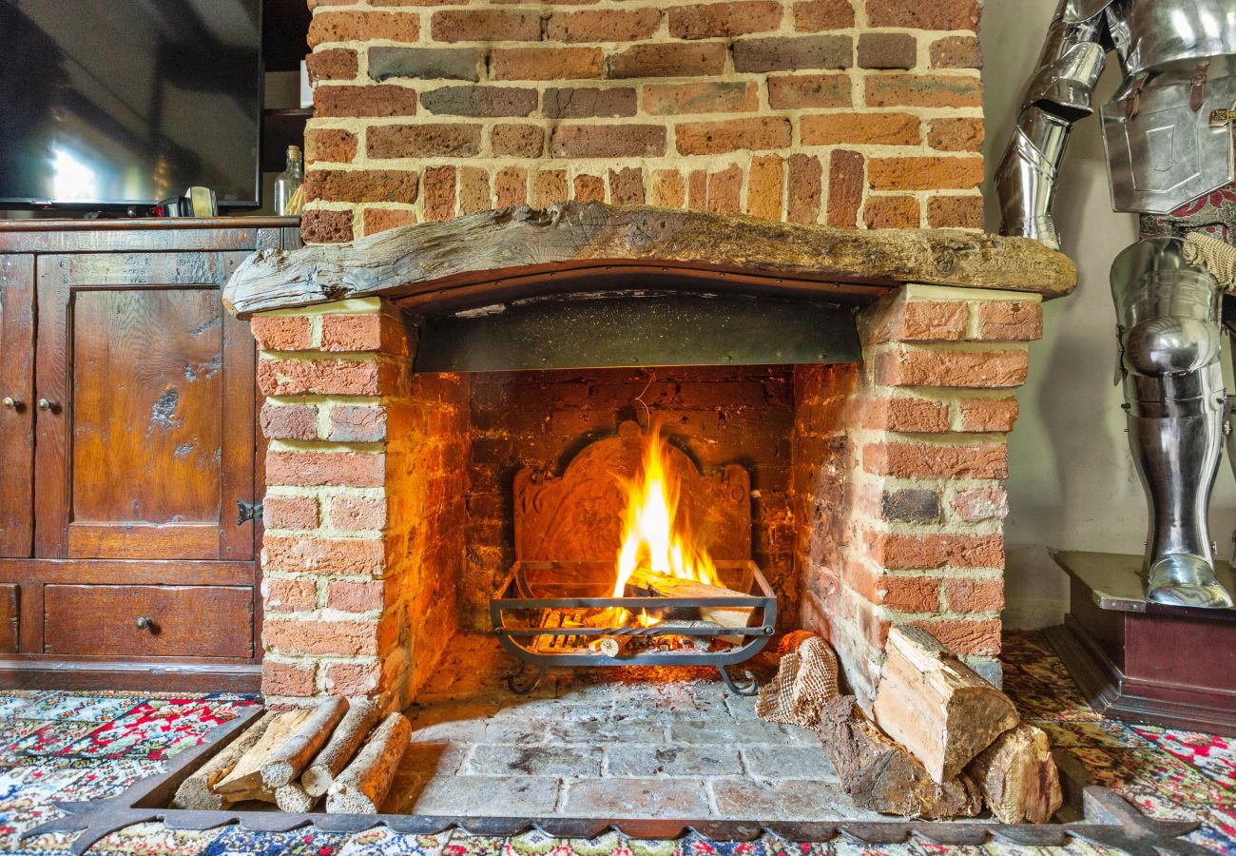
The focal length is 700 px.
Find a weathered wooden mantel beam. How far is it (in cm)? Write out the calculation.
Pixel: (631, 245)
Edges: (236, 270), (1064, 258)
Size in the image = √((1064 - 236)² + (270 - 258)²) = 828 px
Physical size ≈ 136.1 cm
Depth = focal length × physical size / size in the image = 700 × 136.1 / 828 = 115.1 cm
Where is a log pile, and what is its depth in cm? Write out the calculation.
Pixel: (939, 741)
Edges: (833, 699), (1061, 790)
Size in the image = √((1061 - 833)² + (790 - 699)²) = 245 px
Physical size ≈ 36.7 cm
Depth = focal length × physical size / size in the image = 700 × 36.7 / 245 = 104.9 cm
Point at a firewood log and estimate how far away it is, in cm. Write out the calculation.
Pixel: (889, 769)
Edges: (820, 724), (972, 817)
Size in the image = √((972 - 820)² + (817 - 724)²) = 178 px
Physical size ≈ 26.9 cm
Depth = focal length × physical size / size in the image = 700 × 26.9 / 178 = 105.8 cm
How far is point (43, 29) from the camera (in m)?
1.572
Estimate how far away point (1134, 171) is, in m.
1.486
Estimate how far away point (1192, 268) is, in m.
1.399
